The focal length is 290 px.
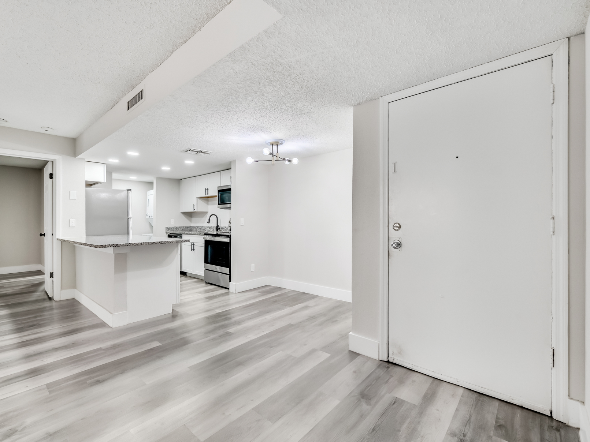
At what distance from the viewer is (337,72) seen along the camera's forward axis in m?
2.03

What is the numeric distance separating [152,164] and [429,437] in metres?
5.16

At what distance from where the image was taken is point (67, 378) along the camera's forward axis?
6.52 ft

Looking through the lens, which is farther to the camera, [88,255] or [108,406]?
[88,255]

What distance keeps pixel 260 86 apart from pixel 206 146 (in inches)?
74.6

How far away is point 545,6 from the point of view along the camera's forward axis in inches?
57.0

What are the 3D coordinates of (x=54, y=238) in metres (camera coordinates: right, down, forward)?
(-3.55, 0.26, 4.04)

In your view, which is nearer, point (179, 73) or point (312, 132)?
point (179, 73)

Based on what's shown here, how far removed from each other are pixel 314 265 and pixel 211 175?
2944 mm

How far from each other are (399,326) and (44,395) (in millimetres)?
2545

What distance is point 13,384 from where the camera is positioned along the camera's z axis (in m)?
1.89

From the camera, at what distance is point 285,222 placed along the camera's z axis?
4.92m

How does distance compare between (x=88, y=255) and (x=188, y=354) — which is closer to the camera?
(x=188, y=354)

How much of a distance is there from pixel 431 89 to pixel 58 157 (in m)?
4.79

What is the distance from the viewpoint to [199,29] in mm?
1815

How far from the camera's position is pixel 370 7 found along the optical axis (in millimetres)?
1441

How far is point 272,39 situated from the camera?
1623mm

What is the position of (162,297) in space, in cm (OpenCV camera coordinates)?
(-162, 93, 341)

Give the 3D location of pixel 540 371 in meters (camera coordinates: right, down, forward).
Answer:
(1.44, 0.89, 1.77)

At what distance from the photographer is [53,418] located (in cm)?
159

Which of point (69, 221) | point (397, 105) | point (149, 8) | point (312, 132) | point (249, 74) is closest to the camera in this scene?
point (149, 8)

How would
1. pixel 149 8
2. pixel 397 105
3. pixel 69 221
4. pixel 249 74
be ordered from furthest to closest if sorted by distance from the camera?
pixel 69 221 > pixel 397 105 > pixel 249 74 > pixel 149 8

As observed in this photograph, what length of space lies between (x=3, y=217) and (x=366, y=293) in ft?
25.5
